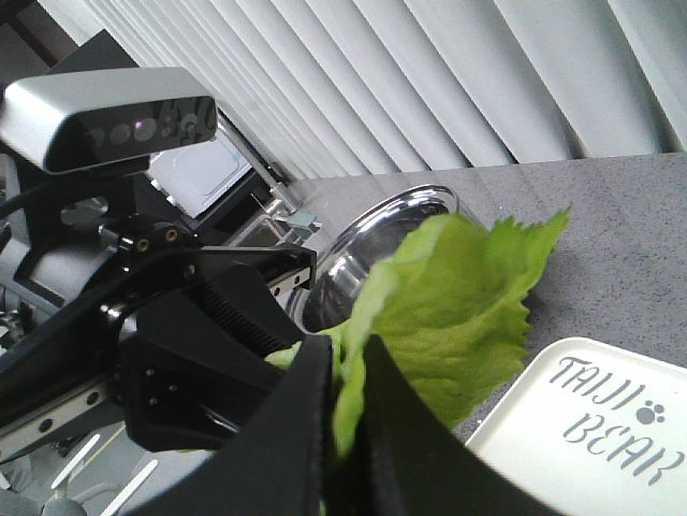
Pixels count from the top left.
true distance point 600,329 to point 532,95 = 369 mm
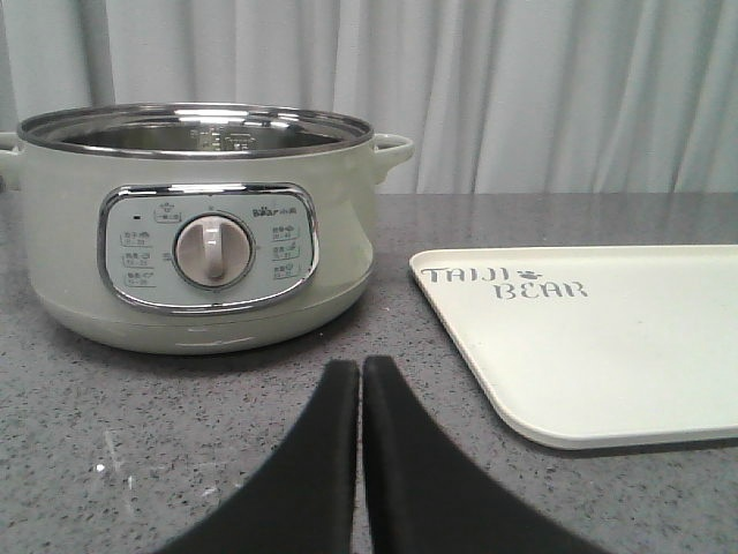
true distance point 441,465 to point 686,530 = 238 mm
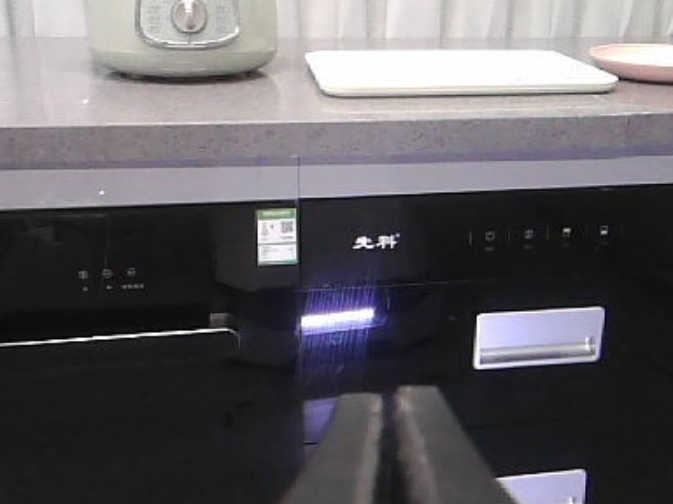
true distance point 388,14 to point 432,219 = 659 mm
